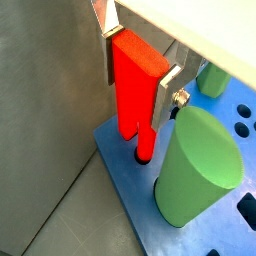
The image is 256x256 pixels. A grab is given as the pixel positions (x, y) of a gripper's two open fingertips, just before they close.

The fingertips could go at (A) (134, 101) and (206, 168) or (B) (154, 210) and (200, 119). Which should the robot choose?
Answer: B

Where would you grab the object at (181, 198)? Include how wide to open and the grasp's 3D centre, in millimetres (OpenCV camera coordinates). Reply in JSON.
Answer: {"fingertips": [[153, 133], [233, 213]], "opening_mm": 66, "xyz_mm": [47, 22, 114]}

